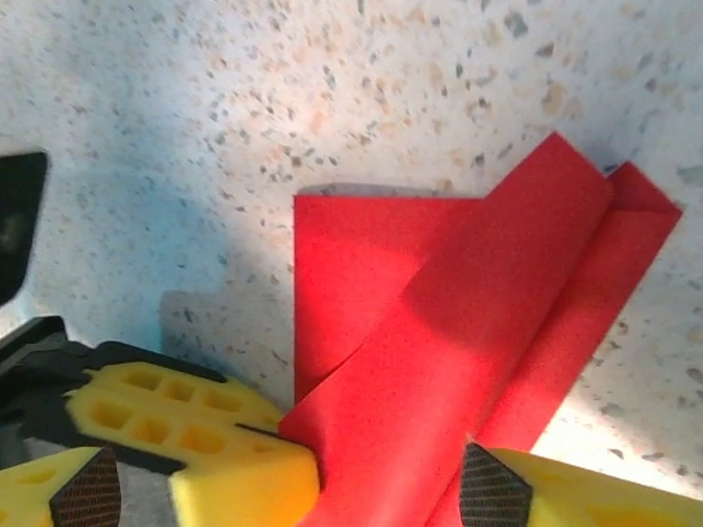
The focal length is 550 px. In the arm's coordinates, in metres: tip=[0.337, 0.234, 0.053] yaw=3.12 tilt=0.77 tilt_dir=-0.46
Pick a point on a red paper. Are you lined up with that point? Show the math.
Red paper: at (454, 314)
Going straight down, the gripper lands at: (403, 406)
Offset right in the picture ≈ 0.011 m
Offset up in the picture ≈ 0.022 m
Picture right, in the arm's axes = (cos(yaw), sin(yaw)) = (cos(3.12), sin(3.12)) = (-1.000, 0.022)
Picture up, in the arm's axes = (-sin(yaw), cos(yaw)) = (-0.022, -1.000)
Move = offset right * picture right + offset up * picture up = 0.011 * (-1.000, 0.022) + 0.022 * (-0.022, -1.000) = (-0.011, -0.022) m
New position = tip + move = (0.337, 0.234) + (-0.011, -0.022) = (0.326, 0.212) m
Distance to move = sqrt((-0.011)^2 + (-0.022)^2) = 0.025 m
Lined up (within 0.02 m)? 0.025 >= 0.02, so no
